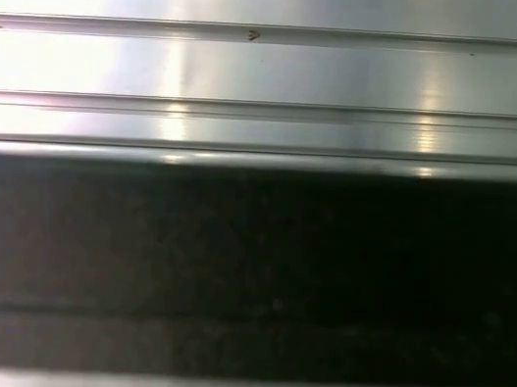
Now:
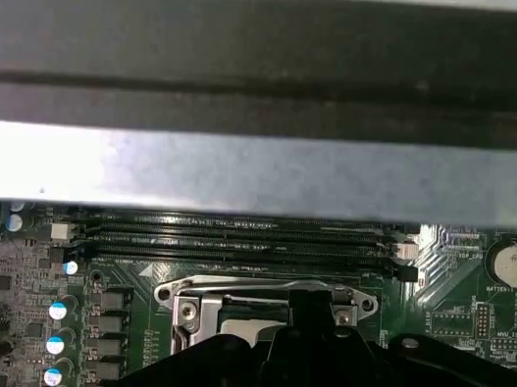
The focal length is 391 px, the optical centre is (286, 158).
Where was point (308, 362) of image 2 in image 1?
on the gripper
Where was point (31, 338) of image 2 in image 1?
out of view
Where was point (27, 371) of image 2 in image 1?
out of view
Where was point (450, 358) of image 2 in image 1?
on the gripper
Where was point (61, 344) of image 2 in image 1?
out of view
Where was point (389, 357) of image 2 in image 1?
on the gripper
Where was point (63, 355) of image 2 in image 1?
out of view
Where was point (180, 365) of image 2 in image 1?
on the gripper
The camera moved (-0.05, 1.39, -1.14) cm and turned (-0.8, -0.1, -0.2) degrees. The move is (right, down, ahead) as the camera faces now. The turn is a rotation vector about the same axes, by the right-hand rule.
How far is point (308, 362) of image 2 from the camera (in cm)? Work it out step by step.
Same point in image 1: it moves with the camera, so can't triangulate
Depth by eye ~ 9.7 cm
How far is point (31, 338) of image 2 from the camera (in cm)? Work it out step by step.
Same point in image 1: out of view, so can't triangulate
Depth by eye ~ 17.7 cm
